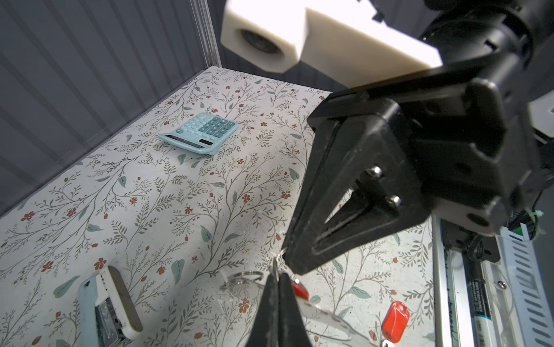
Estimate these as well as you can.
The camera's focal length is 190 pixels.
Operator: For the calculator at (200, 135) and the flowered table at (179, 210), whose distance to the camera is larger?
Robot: calculator
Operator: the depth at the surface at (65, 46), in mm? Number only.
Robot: 394
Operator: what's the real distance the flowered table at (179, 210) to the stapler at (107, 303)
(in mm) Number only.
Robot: 147
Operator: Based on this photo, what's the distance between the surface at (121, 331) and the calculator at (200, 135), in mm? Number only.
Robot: 332
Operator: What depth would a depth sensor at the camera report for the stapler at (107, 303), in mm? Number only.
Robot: 250
